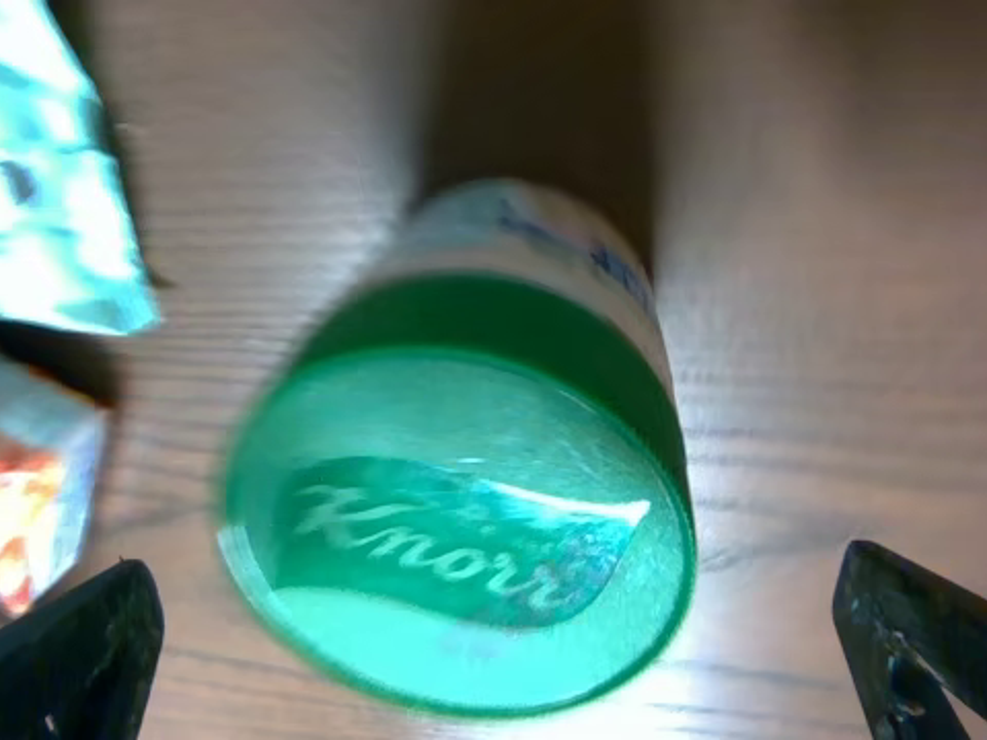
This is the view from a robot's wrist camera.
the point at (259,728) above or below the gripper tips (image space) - below
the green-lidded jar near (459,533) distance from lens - 9cm
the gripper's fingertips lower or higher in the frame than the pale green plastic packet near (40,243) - lower
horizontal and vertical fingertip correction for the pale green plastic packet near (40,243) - 10cm to the left; 3cm up
